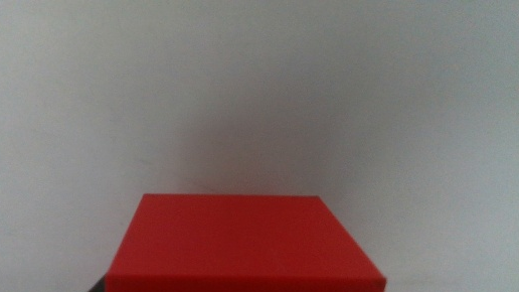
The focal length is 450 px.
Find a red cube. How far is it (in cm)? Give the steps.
Position in the image: (244, 282)
Opposite edges: (106, 278), (384, 278)
Apparent size = 384 − 106 = 278 px
Real size ≈ 5.6 cm
Distance = focal length × real size ÷ apparent size = 450 × 5.6 ÷ 278 = 9.1 cm
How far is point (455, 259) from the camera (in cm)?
15.8
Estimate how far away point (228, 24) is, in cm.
13.9
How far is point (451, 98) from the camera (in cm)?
14.6
